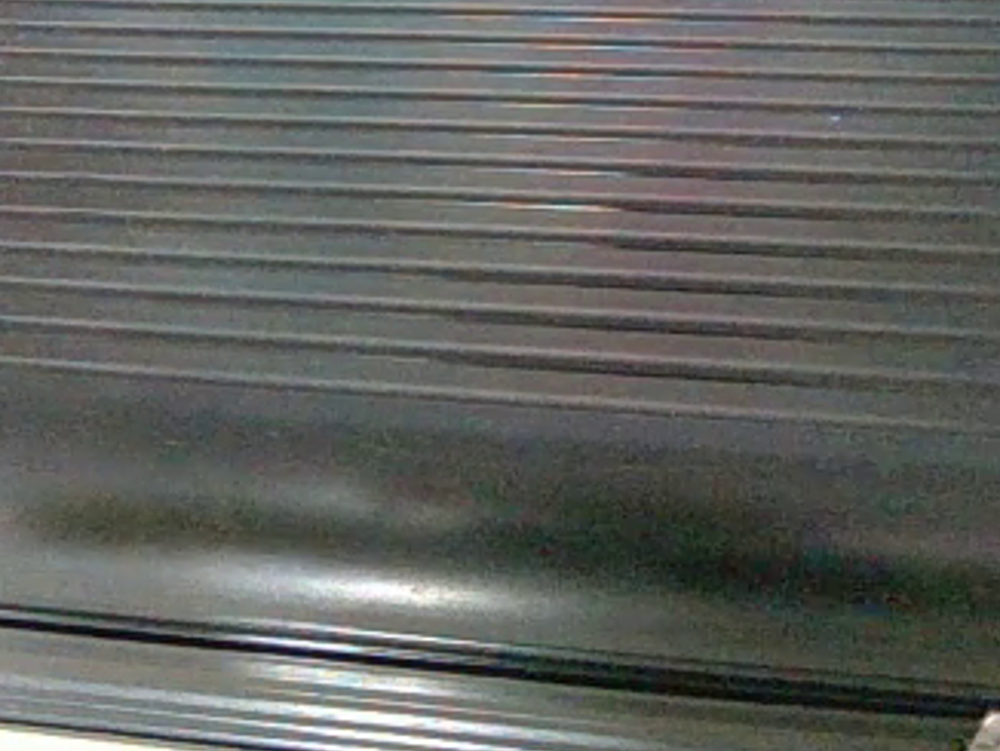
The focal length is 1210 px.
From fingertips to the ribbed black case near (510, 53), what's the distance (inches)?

2.7in.

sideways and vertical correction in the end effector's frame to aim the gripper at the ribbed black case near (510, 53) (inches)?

0.1in right, 1.3in up.

